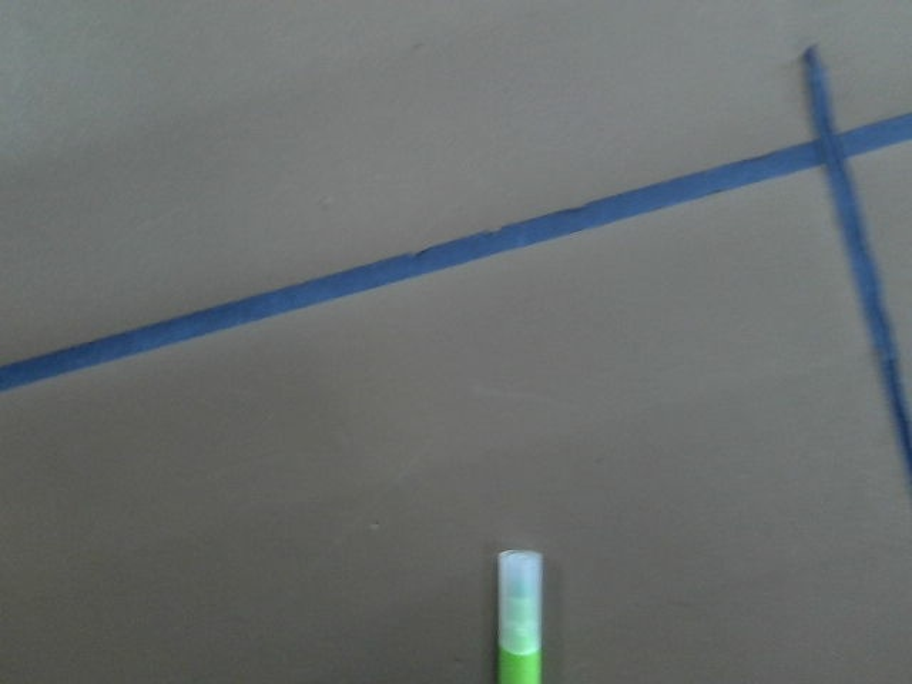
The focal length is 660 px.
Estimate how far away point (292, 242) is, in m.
0.265
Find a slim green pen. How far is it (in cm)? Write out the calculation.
Location: (517, 566)
Edge pixels: (499, 617), (540, 617)
Size in pixels = 540 - 499 = 41 px
Real size ~ 1.6 cm
Distance = focal length * real size / size in pixels = 660 * 1.6 / 41 = 25.8 cm
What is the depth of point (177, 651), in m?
0.274
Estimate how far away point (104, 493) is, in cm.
27.2
